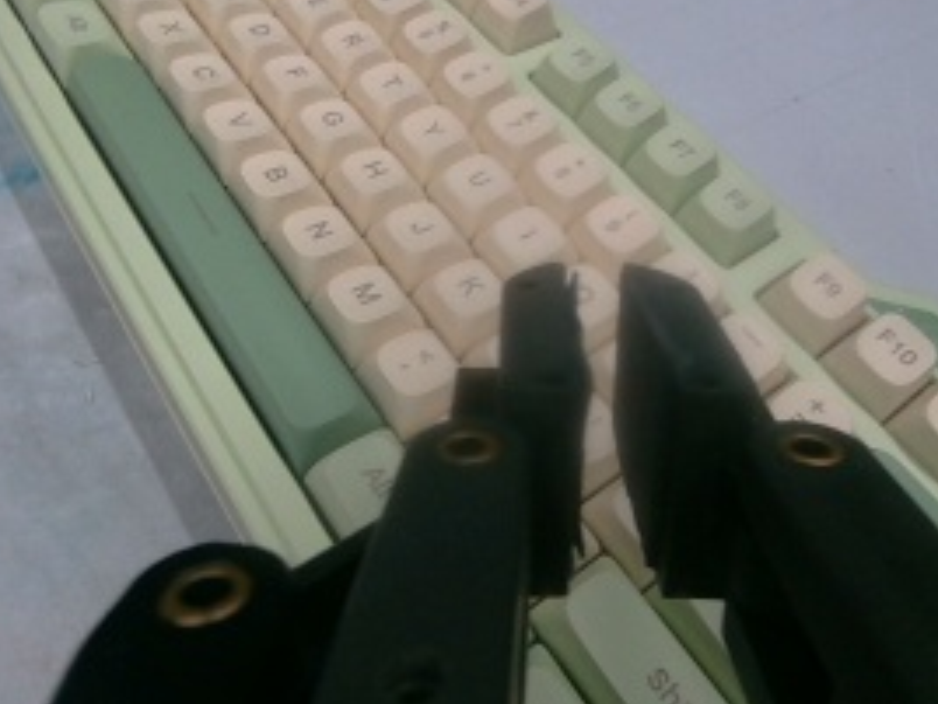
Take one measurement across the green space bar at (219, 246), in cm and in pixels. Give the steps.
Actual size: about 1.7 cm
Edge pixels: (174, 275), (248, 229)
Apparent size = sqrt((248 - 174)^2 + (275 - 229)^2) = 87 px
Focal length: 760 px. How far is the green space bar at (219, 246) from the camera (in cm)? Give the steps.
Depth = focal length * actual size / apparent size = 760 * 1.7 / 87 = 14.9 cm
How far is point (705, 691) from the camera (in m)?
0.12
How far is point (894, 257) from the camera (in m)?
0.23
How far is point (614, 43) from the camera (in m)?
0.27
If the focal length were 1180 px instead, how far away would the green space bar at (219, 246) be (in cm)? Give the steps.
Depth = focal length * actual size / apparent size = 1180 * 1.7 / 87 = 23.1 cm
